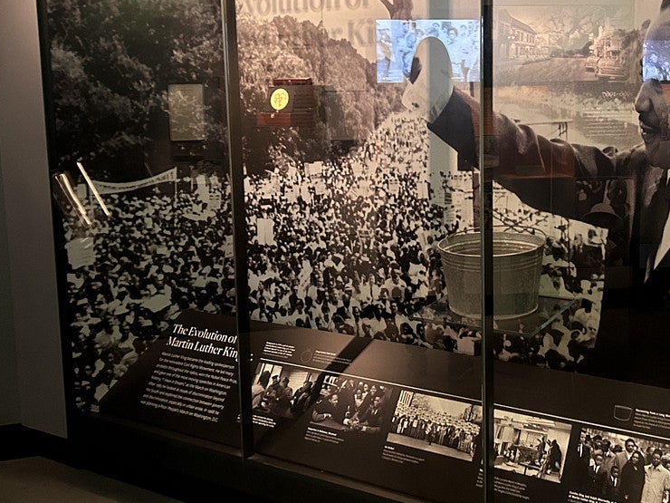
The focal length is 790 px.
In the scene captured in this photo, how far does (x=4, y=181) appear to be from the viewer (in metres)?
3.72

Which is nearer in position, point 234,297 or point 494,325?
point 494,325

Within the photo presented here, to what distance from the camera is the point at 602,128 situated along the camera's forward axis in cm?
229

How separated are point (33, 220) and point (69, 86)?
0.64 m

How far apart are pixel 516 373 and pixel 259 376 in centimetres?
107

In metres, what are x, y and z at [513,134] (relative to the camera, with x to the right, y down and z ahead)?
(0.56, -0.36, 2.41)

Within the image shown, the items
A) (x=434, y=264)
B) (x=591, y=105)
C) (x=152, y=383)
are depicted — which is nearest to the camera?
(x=591, y=105)

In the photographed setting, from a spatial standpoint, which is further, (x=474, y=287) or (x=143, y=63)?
(x=143, y=63)

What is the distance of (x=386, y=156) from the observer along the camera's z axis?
2.80m

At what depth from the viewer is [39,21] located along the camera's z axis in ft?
11.3

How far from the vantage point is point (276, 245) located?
312 centimetres

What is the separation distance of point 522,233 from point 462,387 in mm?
629

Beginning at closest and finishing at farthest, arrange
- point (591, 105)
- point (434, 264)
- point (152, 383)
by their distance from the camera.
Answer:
point (591, 105), point (434, 264), point (152, 383)

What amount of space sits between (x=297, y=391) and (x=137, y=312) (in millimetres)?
844

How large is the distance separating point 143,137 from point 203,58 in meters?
0.46

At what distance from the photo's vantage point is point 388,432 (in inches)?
114

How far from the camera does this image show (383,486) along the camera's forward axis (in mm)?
2872

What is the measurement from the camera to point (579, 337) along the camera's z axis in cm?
249

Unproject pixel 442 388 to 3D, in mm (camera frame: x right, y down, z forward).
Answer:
(384, 485, 2821)

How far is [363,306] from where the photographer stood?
9.86ft

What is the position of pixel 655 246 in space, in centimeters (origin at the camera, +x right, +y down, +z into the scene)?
(94, -1, 225)

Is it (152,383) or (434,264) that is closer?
(434,264)

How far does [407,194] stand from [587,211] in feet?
2.16
